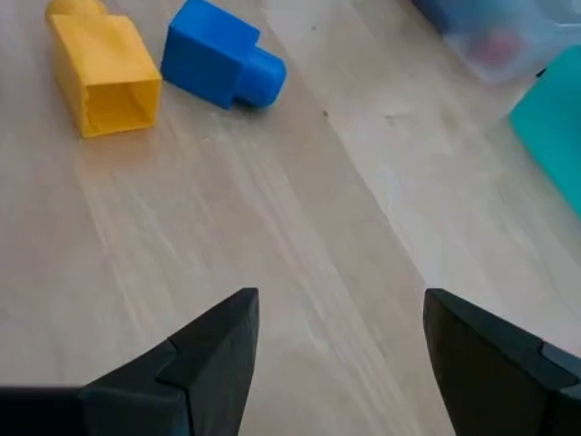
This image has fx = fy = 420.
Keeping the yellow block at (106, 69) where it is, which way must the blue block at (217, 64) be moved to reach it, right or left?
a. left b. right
a. left
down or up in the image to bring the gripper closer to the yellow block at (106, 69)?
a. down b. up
b. up
